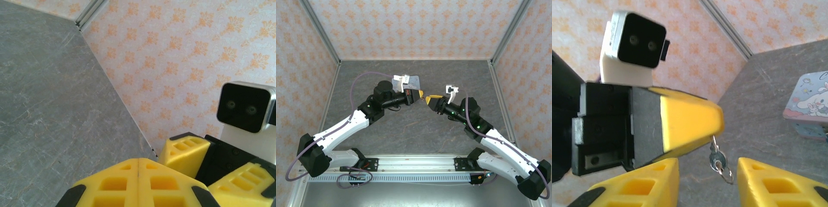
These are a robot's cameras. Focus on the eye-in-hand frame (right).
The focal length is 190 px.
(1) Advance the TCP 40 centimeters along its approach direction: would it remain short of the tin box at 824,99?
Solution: No
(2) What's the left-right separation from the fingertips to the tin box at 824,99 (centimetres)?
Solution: 22.0 centimeters to the right
